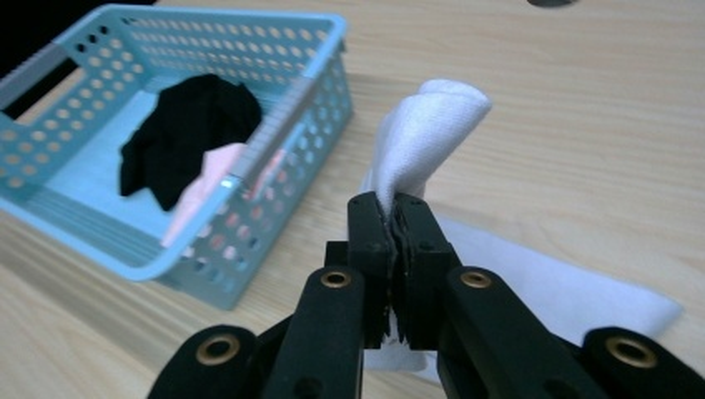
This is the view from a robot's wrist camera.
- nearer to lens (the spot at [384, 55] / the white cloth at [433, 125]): The white cloth at [433, 125]
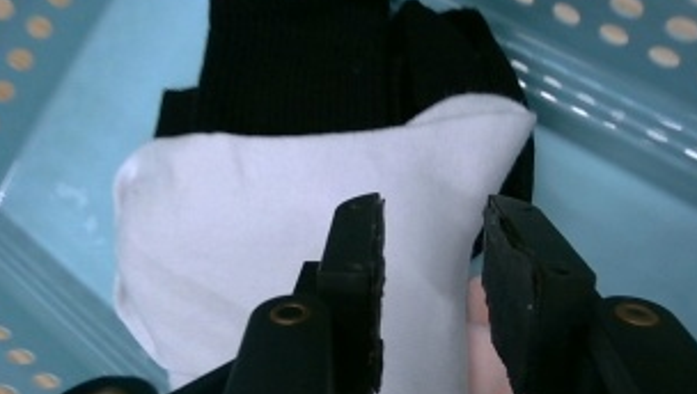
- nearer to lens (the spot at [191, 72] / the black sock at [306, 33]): The black sock at [306, 33]
